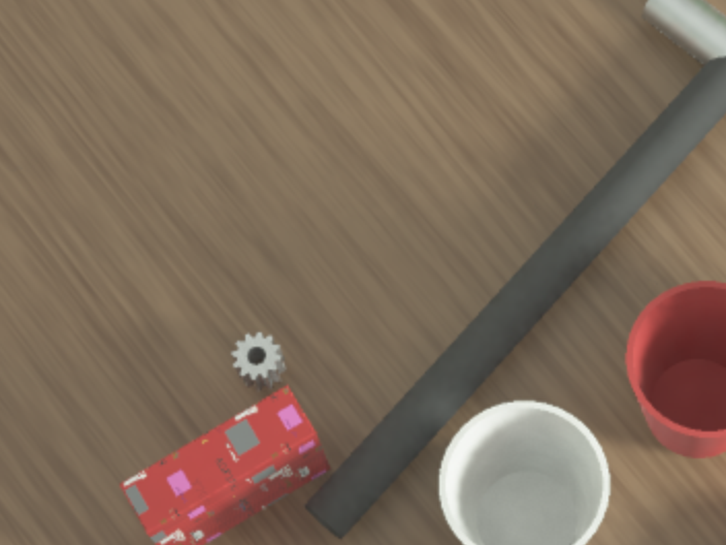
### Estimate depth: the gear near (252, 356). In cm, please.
115.8

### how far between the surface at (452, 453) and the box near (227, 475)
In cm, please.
10.5

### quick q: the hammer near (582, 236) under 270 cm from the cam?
Yes.

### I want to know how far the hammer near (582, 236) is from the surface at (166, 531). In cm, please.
25.1

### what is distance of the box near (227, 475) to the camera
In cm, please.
107.6

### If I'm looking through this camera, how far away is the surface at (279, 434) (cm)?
108.0

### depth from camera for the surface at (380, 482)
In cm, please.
112.2

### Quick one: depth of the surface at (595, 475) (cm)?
107.0

